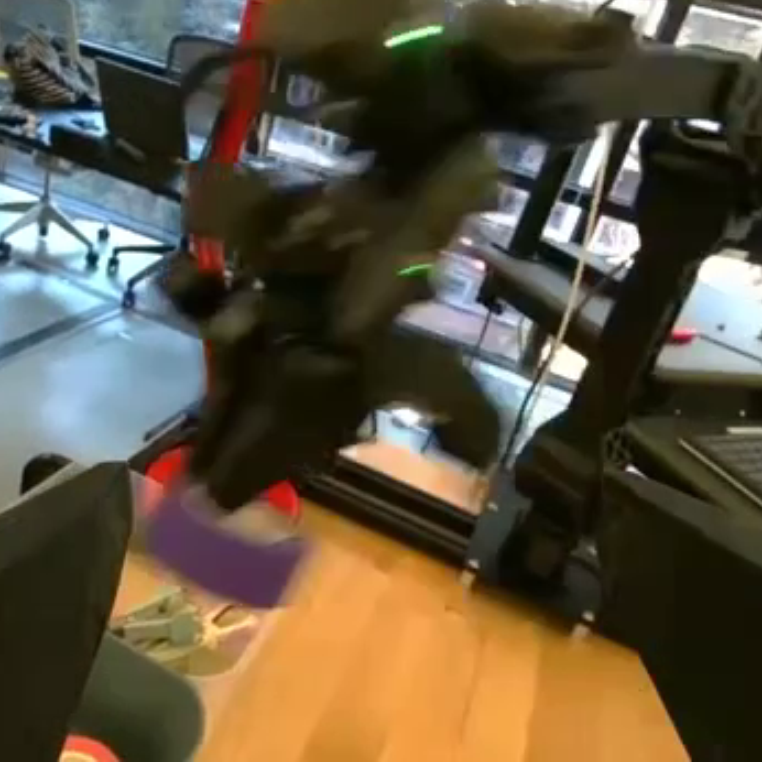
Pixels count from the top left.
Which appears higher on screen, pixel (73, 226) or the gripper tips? pixel (73, 226)
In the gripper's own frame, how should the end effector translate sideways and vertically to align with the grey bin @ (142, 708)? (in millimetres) 98 mm to the left / 266 mm down
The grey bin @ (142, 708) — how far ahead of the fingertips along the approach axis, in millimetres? 221 mm
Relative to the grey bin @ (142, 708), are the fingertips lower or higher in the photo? higher
